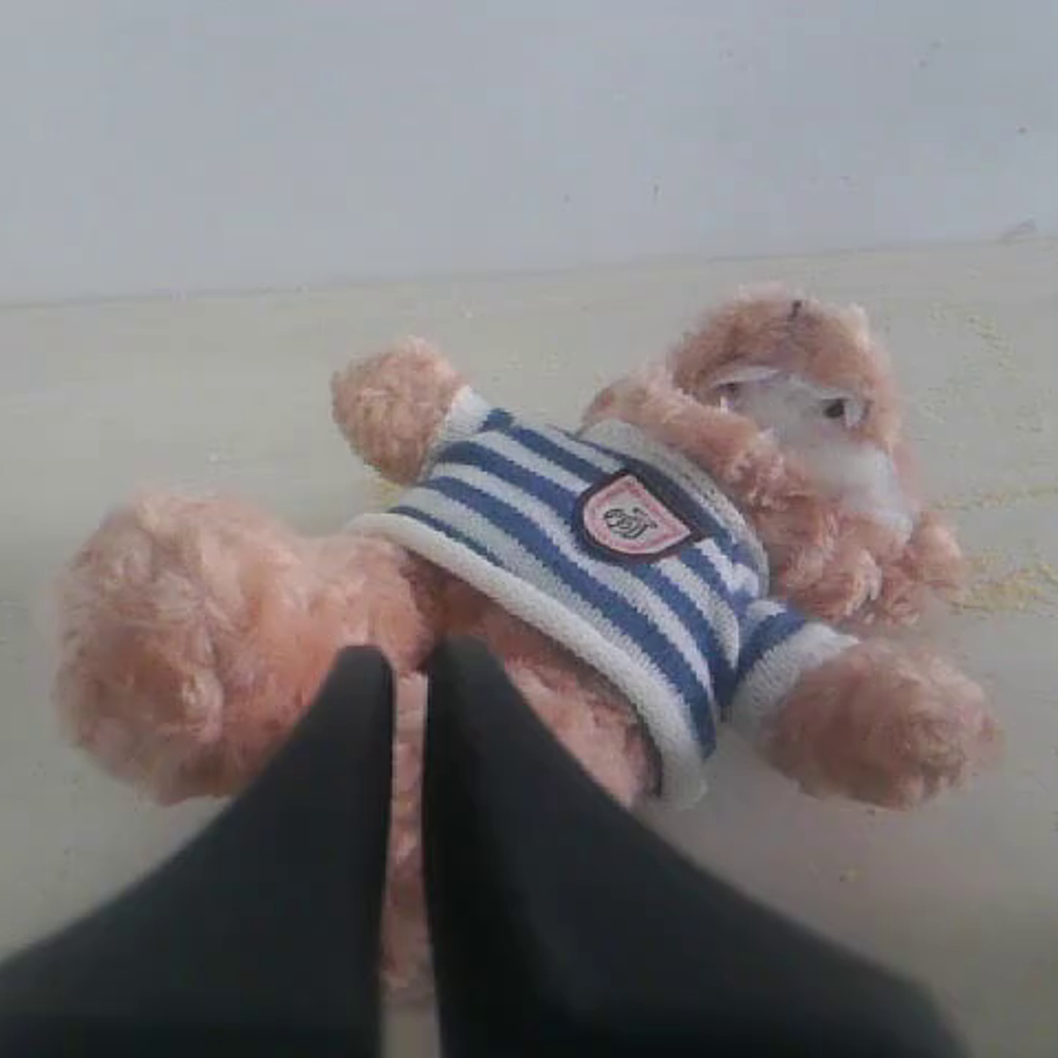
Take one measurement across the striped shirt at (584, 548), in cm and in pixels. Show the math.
Real size ≈ 13.1 cm
Opposite edges: (443, 425), (772, 712)
Size in pixels = √((772 - 443)² + (712 - 425)²) = 437 px
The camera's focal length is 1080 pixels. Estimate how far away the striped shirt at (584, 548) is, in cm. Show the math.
Depth = focal length × real size / size in pixels = 1080 × 13.1 / 437 = 32.4 cm
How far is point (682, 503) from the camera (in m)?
0.32
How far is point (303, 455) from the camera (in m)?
0.52
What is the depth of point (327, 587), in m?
0.26
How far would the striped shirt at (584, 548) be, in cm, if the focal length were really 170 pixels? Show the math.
Depth = focal length × real size / size in pixels = 170 × 13.1 / 437 = 5.1 cm
